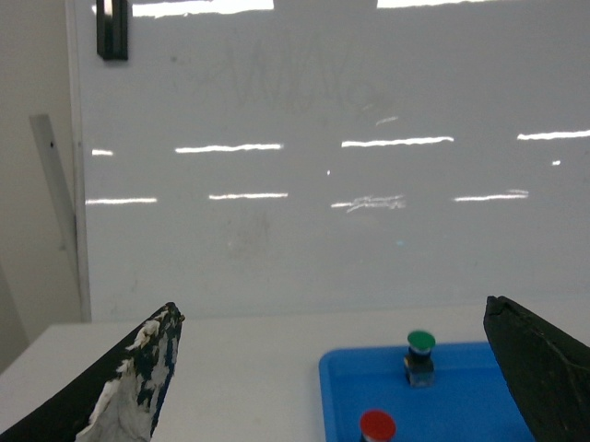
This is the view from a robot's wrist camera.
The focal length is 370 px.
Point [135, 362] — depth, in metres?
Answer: 0.076 metres
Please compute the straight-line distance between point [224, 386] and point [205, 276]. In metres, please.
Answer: 0.250 metres
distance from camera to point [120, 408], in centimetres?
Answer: 7.2 centimetres
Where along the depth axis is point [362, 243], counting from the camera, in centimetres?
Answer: 74.4 centimetres
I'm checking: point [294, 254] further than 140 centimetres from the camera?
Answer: no
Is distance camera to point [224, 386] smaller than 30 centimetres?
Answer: no
